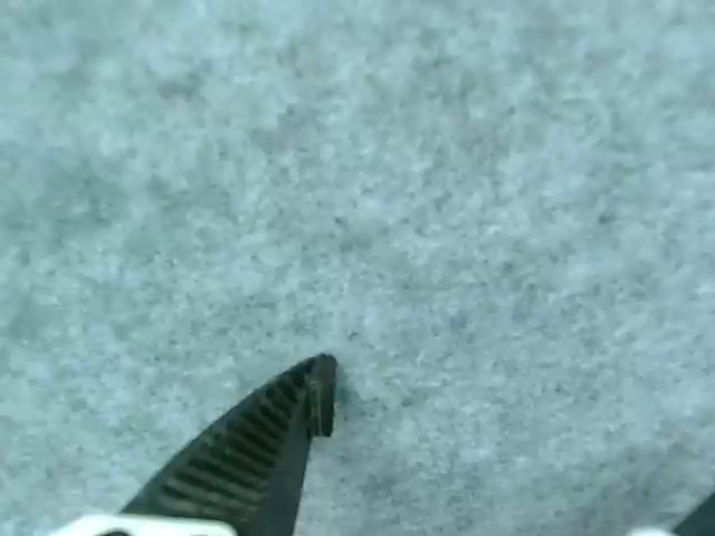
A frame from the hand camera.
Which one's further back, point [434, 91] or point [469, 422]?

The more distant is point [469, 422].

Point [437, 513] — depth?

Its depth is about 13.0 cm.

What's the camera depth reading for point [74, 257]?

It's about 10.9 cm away.

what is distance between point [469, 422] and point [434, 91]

My estimate is 7.6 cm.

